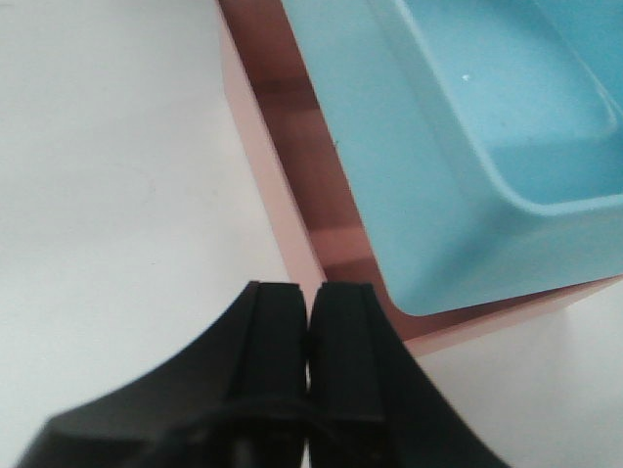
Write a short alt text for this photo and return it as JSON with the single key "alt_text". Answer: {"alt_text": "A light blue tray resting over an open pink box on a white surface, with dark gripper fingers in the foreground."}
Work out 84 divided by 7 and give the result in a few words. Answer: Twelve
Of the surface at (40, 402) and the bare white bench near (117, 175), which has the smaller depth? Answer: Should be the surface at (40, 402).
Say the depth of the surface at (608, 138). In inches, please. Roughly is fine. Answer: It's 12 in away.
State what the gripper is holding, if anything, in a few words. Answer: Not holding anything
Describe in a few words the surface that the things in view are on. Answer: A plain white surface
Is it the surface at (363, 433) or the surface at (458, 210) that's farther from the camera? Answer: The surface at (458, 210) is further away.
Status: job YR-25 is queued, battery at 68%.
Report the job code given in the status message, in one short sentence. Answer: The job code is YR-25.
